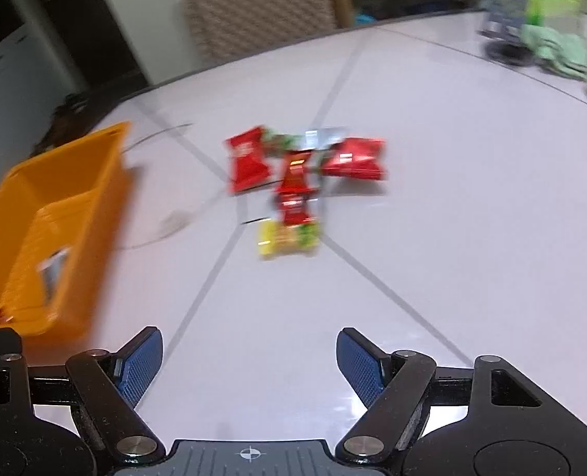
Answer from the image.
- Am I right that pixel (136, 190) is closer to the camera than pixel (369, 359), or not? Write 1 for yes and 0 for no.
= 0
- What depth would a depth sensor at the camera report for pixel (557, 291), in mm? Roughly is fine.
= 240
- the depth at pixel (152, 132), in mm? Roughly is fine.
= 519
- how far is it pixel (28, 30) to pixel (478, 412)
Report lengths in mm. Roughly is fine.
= 3384
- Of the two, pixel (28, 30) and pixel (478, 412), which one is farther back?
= pixel (28, 30)
